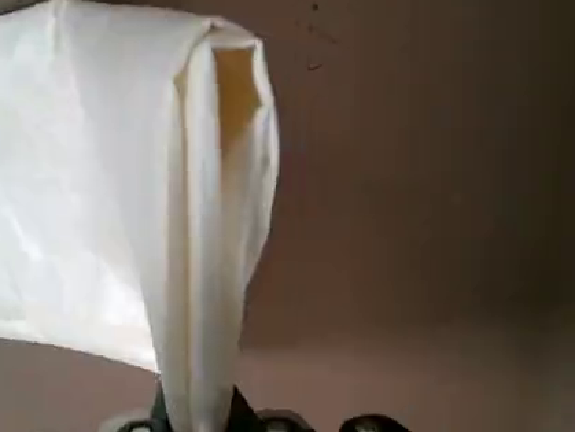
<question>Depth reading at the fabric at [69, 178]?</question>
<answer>0.327 metres</answer>
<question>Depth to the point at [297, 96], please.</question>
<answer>0.271 metres</answer>
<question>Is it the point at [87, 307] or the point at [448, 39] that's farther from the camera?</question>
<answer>the point at [87, 307]</answer>
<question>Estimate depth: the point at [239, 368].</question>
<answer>0.367 metres</answer>
